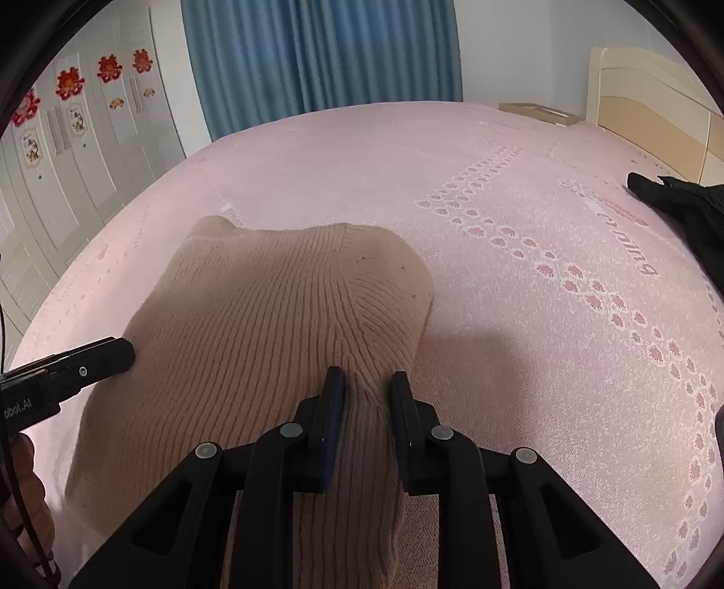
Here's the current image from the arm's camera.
1. Estimate the real-world distance between the point at (127, 338) and the point at (593, 359). (Unit: m) Leave out the unit.
0.329
2. Checking: how far is the point at (597, 317) from my camera right now? (Unit: m) Leave out the unit.
0.150
3. How much more distant than the point at (352, 256) is the point at (481, 159)? (Unit: m) Leave out the unit.
0.193
4. Is the point at (127, 338) nearer the camera than the point at (593, 359) is?
No
5. Depth comparison between the point at (234, 181) and the point at (357, 350): which is farther?
point at (234, 181)
